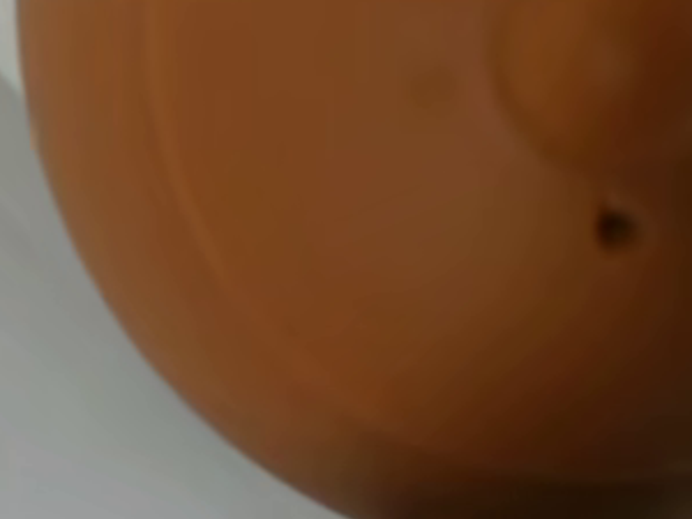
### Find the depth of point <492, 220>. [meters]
about 0.085 meters

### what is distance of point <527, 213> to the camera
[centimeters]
about 8.4 centimeters

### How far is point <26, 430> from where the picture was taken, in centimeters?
about 45.5 centimeters

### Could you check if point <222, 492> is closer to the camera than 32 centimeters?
no

